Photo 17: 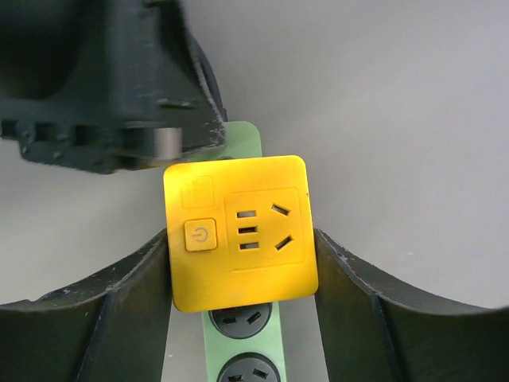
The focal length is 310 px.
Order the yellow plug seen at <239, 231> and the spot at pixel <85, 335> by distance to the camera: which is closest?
the spot at pixel <85, 335>
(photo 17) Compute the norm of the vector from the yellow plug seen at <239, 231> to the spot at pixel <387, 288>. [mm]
about 60 mm
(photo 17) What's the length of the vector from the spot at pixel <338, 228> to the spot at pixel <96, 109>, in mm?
about 180 mm
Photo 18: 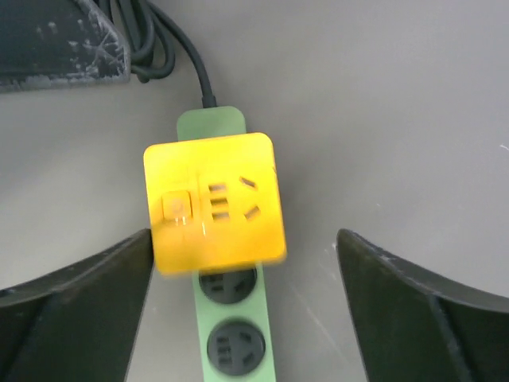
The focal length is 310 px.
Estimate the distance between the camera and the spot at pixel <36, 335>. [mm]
about 66 mm
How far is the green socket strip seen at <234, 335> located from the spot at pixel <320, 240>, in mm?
about 90 mm
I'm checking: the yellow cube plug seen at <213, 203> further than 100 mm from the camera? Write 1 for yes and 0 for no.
1
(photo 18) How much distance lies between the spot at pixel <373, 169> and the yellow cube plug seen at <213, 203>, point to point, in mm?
about 146 mm
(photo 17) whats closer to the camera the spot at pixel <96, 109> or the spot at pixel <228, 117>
the spot at pixel <96, 109>
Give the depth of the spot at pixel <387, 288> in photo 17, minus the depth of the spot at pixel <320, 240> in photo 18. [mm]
-150 mm
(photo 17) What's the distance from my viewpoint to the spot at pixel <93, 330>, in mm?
about 64 mm
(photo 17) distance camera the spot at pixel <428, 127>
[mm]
about 242 mm
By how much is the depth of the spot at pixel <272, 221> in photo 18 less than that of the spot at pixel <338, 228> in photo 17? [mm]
83 mm
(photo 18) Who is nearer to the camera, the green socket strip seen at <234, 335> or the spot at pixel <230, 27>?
the green socket strip seen at <234, 335>
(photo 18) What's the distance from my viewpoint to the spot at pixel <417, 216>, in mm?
about 234 mm
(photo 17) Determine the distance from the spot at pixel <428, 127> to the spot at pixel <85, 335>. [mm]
about 261 mm
